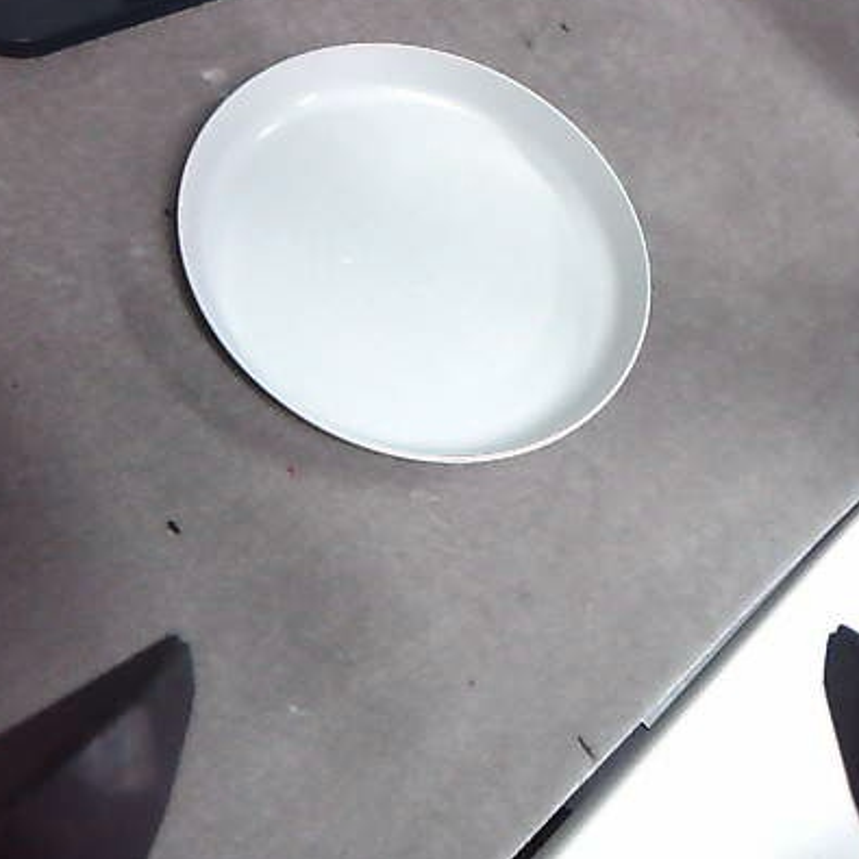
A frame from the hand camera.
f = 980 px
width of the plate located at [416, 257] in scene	186 mm.
